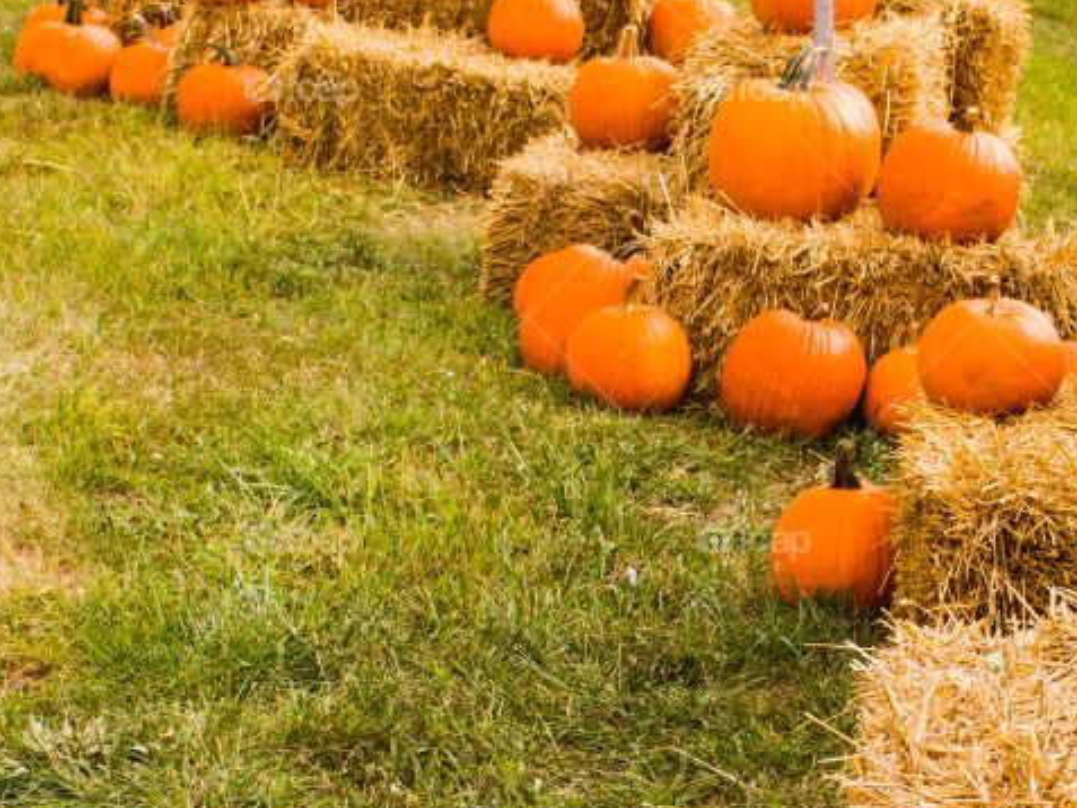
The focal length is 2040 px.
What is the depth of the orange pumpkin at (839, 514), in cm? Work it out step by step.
Opposite edges: (848, 441), (849, 607)
Real size ≈ 32.6 cm
Apparent size = √((849 - 848)² + (607 - 441)²) = 166 px
Depth = focal length · real size / apparent size = 2040 · 32.6 / 166 = 400.6 cm
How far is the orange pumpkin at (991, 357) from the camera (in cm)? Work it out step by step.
Opposite edges: (915, 357), (1068, 357)
Real size ≈ 30.6 cm
Apparent size = 1068 - 915 = 153 px
Depth = focal length · real size / apparent size = 2040 · 30.6 / 153 = 408.0 cm
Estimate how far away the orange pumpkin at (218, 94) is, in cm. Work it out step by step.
Opposite edges: (173, 98), (275, 98)
Real size ≈ 37.9 cm
Apparent size = 275 - 173 = 102 px
Depth = focal length · real size / apparent size = 2040 · 37.9 / 102 = 758.0 cm
